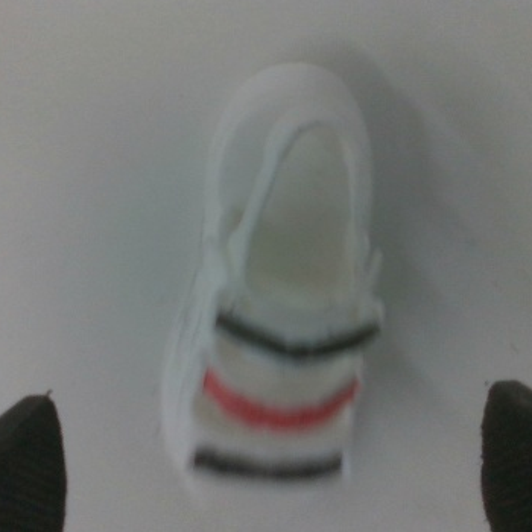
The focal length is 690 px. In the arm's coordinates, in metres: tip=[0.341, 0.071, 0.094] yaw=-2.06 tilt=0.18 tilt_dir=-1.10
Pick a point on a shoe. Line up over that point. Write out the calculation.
Shoe: at (274, 332)
Where the gripper would land: (251, 341)
Gap right in the image ≈ 0.005 m
Gap up in the image ≈ 0.001 m
Image right, in the arm's axes = (cos(yaw), sin(yaw)) = (cos(-2.06), sin(-2.06)) = (-0.470, -0.883)
Image up, in the arm's axes = (-sin(yaw), cos(yaw)) = (0.883, -0.470)
Move = gap right × image right + gap up × image up = 0.005 × (-0.470, -0.883) + 0.001 × (0.883, -0.470) = (-0.001, -0.005) m
Goal = tip + move = (0.341, 0.071) + (-0.001, -0.005) = (0.340, 0.066) m
Length of the move = √((-0.001)² + (-0.005)²) = 0.005 m
Lined up to begin with (within 0.02 m)? 0.005 < 0.02, so yes
